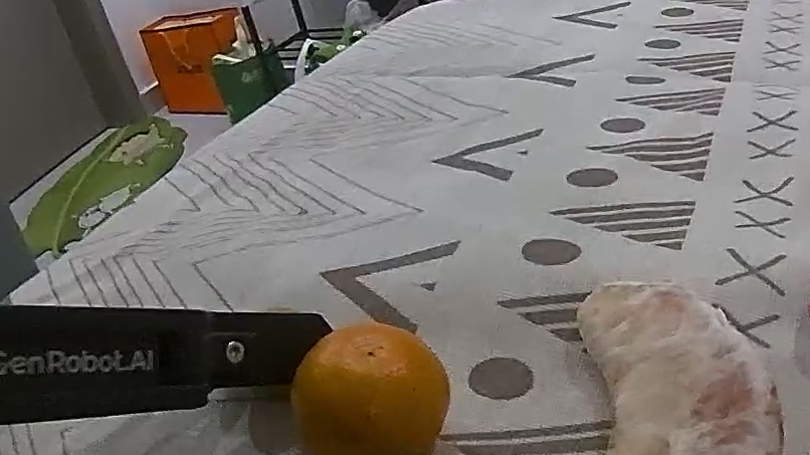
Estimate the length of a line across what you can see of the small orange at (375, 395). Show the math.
Real size: about 3.9 cm
Edge pixels: (292, 402), (449, 389)
Size in the image = sqrt((449 - 292)^2 + (402 - 389)^2) = 158 px
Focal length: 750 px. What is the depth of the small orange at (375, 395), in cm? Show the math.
Distance = focal length * real size / size in the image = 750 * 3.9 / 158 = 18.5 cm
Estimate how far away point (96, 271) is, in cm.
29.8
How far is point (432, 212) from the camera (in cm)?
26.9
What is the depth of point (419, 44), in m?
0.425
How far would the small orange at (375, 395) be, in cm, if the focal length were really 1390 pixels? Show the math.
Distance = focal length * real size / size in the image = 1390 * 3.9 / 158 = 34.3 cm
